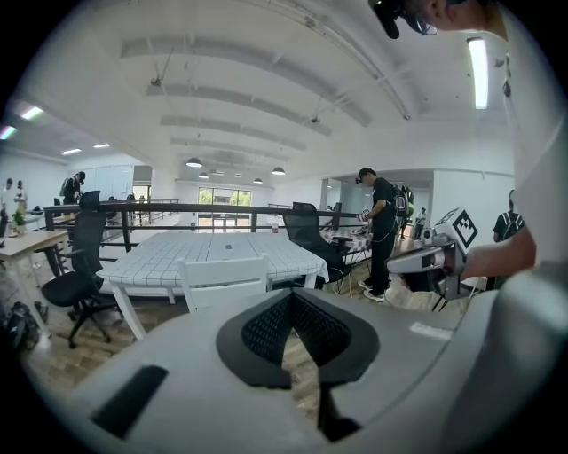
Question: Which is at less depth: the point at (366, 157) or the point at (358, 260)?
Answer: The point at (358, 260).

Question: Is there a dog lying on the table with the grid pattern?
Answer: No, there is no dog on that table.

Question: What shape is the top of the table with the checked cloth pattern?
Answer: Rectangular

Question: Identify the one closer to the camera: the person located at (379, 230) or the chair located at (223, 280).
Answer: The chair.

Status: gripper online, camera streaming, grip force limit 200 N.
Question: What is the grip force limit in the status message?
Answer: 200 N

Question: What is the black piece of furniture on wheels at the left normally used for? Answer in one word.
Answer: Sitting

